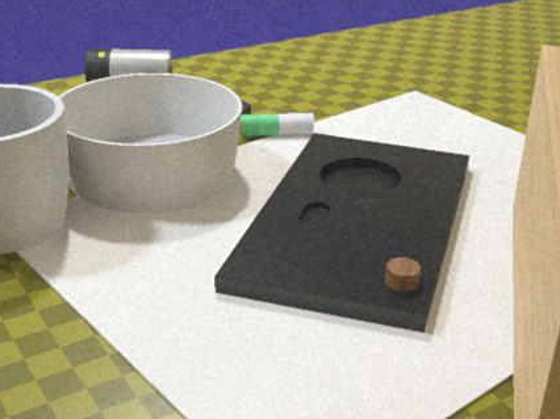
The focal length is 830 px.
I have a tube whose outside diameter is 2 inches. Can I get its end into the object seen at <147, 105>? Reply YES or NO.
YES

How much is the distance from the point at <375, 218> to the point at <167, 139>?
7 inches

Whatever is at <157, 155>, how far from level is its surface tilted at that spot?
86 deg

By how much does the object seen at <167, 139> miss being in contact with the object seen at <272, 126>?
1 inch

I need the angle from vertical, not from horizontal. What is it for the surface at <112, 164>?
6 deg

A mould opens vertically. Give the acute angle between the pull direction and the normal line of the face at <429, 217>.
0 deg

